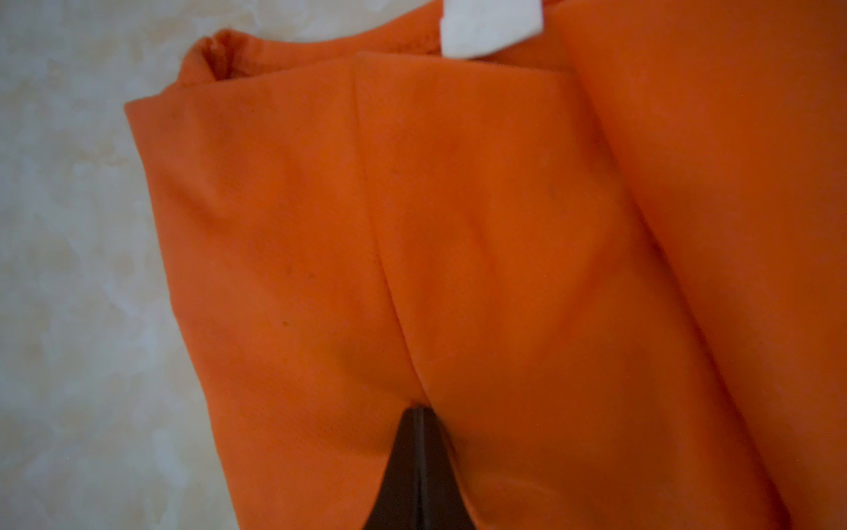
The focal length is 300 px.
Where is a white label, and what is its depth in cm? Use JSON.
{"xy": [490, 27], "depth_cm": 8.2}
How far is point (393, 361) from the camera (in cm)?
9.5
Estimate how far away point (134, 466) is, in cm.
13.4
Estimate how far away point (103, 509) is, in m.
0.141
